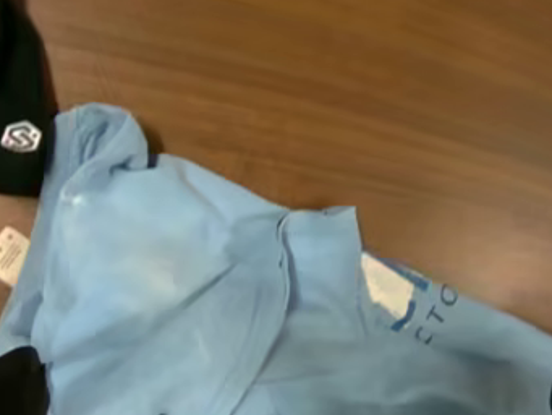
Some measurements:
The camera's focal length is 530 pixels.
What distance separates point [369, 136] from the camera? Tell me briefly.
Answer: It's 35.6 cm away.
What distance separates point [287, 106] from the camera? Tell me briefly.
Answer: It's 34.2 cm away.
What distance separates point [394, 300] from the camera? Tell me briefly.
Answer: It's 35.9 cm away.
